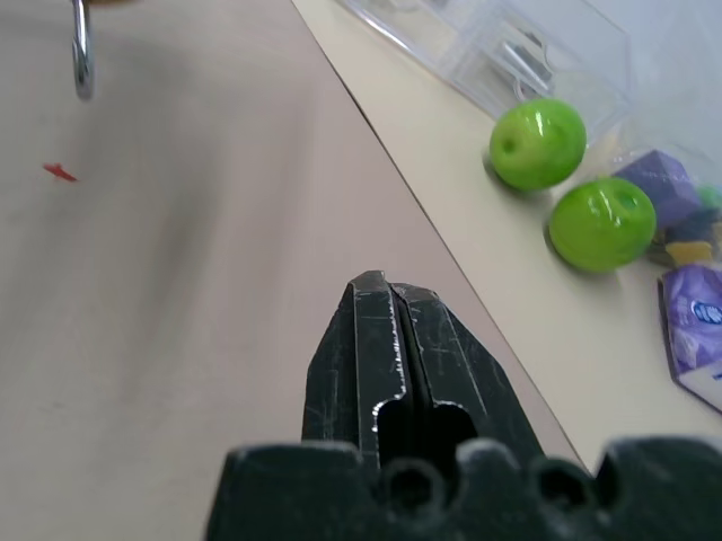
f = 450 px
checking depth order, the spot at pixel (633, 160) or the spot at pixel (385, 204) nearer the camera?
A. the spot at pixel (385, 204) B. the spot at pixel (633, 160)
A. the spot at pixel (385, 204)
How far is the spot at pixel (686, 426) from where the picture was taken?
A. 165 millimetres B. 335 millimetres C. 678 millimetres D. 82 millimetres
B. 335 millimetres
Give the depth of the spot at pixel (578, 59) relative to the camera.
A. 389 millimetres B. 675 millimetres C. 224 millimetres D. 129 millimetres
A. 389 millimetres
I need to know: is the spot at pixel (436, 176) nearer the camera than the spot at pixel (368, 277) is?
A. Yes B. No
B. No
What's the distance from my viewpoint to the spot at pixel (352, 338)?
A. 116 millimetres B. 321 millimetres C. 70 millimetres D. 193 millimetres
C. 70 millimetres
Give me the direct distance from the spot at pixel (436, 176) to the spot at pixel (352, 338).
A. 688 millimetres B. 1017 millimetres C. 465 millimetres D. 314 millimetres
D. 314 millimetres
